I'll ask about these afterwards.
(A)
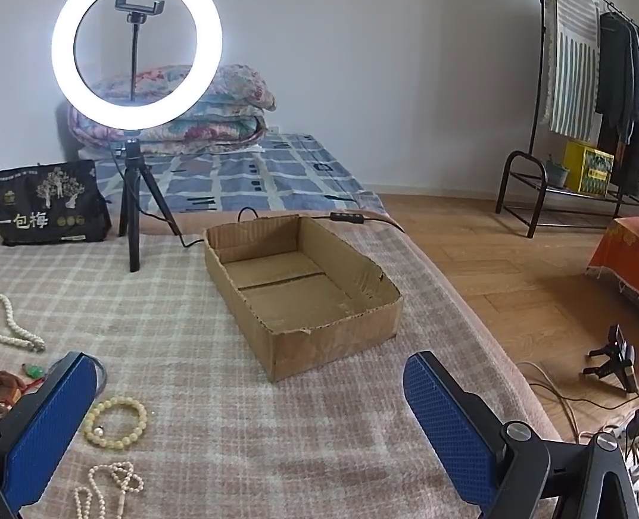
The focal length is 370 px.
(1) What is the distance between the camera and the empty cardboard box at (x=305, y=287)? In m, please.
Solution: 0.506 meters
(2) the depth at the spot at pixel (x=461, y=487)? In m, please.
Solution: 0.073 meters
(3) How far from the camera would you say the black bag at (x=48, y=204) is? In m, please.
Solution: 0.511 meters
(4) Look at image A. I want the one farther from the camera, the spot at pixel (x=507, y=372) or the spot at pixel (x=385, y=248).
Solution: the spot at pixel (x=385, y=248)
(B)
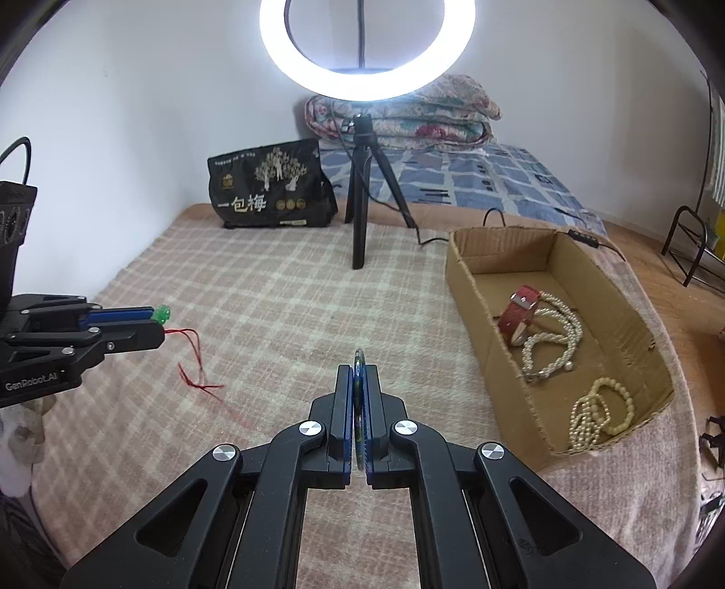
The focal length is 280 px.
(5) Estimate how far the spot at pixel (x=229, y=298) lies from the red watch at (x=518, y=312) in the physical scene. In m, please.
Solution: 0.324 meters
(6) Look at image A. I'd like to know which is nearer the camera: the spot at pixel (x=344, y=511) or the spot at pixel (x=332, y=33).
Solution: the spot at pixel (x=344, y=511)
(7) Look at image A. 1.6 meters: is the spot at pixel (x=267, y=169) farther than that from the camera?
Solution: no
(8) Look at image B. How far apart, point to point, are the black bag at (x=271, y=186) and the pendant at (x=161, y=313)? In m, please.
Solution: 0.346 meters
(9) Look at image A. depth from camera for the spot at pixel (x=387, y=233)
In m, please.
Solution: 0.684 meters
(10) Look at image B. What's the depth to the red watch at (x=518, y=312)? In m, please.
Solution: 0.205 meters
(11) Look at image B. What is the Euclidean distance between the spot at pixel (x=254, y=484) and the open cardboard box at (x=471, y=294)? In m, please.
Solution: 0.217 meters
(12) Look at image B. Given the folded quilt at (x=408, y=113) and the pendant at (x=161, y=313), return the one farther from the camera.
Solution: the folded quilt
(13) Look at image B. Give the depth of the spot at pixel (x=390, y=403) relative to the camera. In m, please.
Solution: 0.094 meters
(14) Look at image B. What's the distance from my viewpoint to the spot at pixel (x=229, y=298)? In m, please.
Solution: 0.330 meters
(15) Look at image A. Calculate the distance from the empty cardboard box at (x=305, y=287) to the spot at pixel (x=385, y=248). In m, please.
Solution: 0.195 meters
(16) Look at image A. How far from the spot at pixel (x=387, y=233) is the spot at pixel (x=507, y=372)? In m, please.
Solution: 0.367 meters
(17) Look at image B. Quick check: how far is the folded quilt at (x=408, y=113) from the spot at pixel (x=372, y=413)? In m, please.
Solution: 1.077 meters
